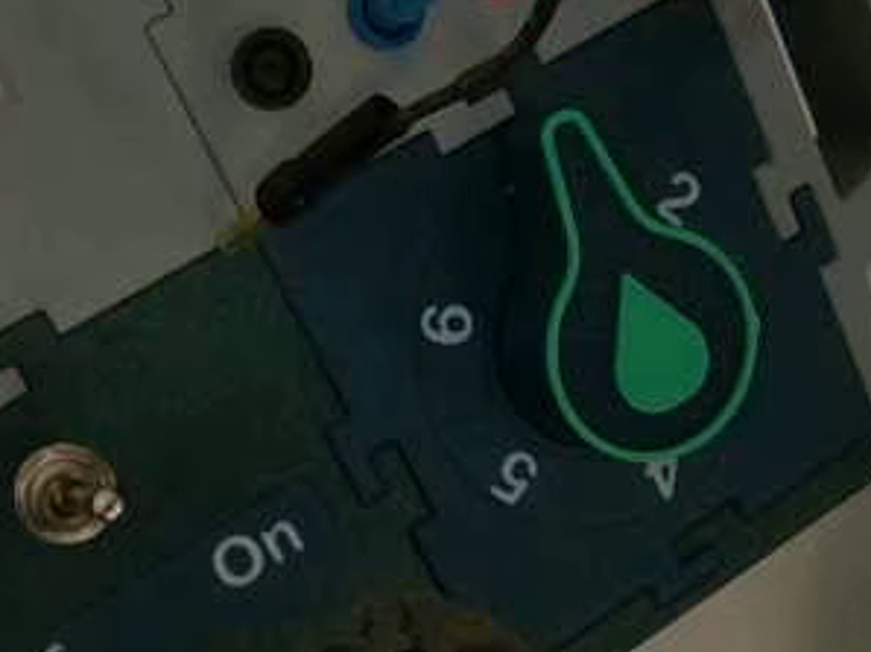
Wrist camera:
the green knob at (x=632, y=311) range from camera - 0.22 m.
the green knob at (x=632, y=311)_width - 0.05 m.
